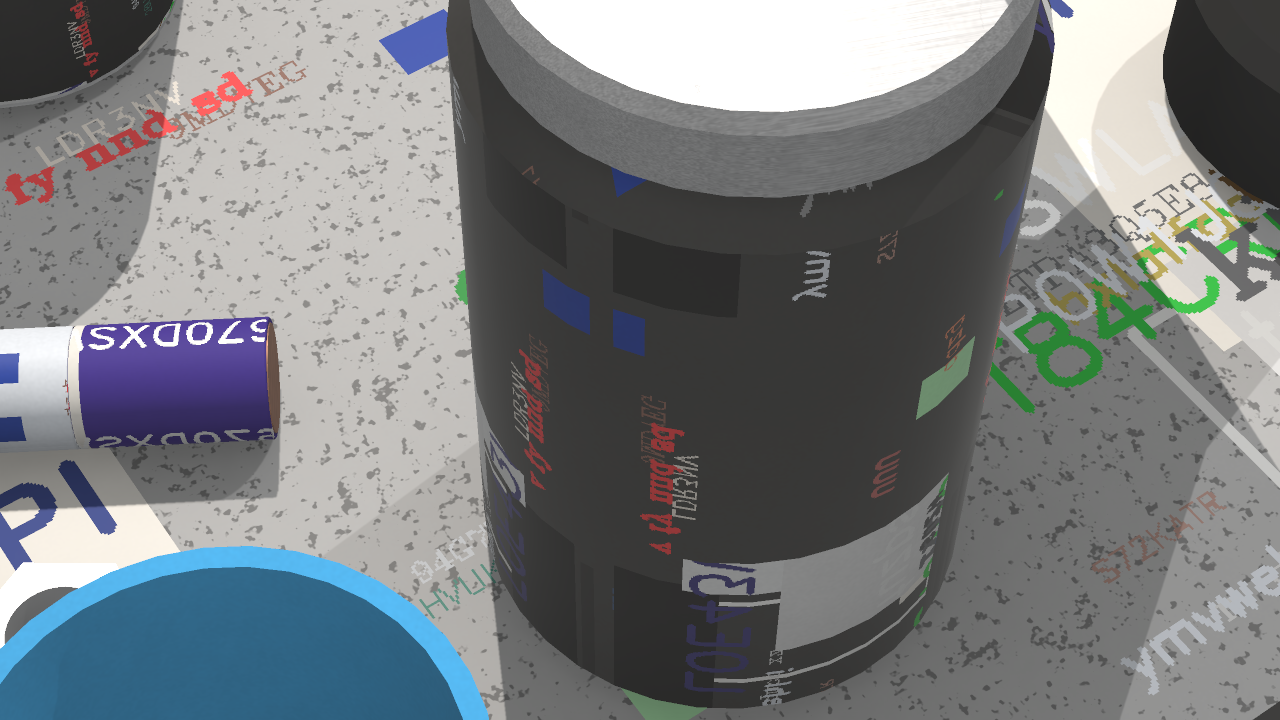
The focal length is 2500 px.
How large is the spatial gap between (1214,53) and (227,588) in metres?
0.224

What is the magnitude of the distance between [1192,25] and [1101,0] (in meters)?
0.042

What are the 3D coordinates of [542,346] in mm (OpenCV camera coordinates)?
(-13, -2, 334)

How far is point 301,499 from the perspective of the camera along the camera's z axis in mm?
423

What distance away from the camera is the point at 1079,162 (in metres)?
0.469

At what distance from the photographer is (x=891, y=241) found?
1.000 ft

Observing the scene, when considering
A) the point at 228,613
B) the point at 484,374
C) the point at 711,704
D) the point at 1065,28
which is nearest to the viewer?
the point at 228,613

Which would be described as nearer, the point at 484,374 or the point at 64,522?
the point at 484,374

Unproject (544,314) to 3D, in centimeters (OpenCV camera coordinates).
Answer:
(-1.3, -0.6, 32.8)

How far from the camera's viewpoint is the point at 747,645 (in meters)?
0.377

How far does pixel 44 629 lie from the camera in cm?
29.9

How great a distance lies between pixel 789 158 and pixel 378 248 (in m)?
0.176

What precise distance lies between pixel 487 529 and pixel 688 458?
0.079m

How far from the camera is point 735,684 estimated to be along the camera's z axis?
387mm

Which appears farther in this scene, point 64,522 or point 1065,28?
point 1065,28

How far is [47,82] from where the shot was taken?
467mm

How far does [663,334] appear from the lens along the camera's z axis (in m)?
0.317

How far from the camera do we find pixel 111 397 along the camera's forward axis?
0.414 m

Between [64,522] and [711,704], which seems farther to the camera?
[64,522]

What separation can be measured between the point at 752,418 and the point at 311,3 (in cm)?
19.7

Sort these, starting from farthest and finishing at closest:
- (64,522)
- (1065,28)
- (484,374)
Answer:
(1065,28) → (64,522) → (484,374)

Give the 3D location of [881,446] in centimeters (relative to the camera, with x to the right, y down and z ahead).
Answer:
(3.3, 1.2, 34.3)

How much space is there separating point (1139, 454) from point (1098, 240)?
4.7 centimetres
